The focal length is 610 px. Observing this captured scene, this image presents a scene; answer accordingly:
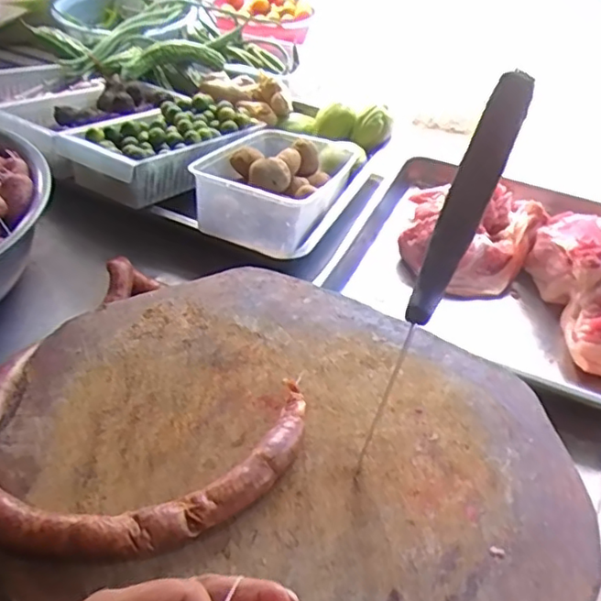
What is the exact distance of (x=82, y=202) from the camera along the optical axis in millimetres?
833

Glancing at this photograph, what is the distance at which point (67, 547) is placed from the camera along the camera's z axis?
1.325 ft

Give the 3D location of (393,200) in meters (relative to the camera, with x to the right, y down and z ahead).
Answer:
(0.131, -0.141, 0.858)

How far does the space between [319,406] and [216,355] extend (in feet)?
0.356

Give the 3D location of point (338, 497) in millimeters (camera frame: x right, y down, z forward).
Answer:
(29, 150, 463)

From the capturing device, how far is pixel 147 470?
469 mm

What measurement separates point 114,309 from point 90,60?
24.57 inches

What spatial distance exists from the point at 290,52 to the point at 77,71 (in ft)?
1.269

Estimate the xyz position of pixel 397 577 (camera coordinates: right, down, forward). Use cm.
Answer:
(6.6, 19.0, 41.9)

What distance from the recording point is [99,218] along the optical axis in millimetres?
819

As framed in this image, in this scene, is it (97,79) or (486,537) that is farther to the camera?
(97,79)

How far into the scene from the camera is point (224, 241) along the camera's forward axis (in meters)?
0.772

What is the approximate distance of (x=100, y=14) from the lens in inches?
48.24

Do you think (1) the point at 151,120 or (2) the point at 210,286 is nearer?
(2) the point at 210,286

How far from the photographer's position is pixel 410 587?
0.415m

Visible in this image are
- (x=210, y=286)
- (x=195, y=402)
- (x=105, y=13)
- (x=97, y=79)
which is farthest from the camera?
(x=105, y=13)

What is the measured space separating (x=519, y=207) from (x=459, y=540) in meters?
0.517

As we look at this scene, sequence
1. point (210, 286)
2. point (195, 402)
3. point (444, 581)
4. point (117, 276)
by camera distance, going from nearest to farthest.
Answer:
point (444, 581) → point (195, 402) → point (210, 286) → point (117, 276)

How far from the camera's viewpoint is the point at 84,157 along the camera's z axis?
2.519 feet

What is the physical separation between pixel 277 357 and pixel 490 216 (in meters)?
0.400

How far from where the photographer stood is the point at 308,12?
1297mm

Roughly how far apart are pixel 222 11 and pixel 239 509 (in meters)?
1.114

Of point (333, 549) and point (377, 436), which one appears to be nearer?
point (333, 549)
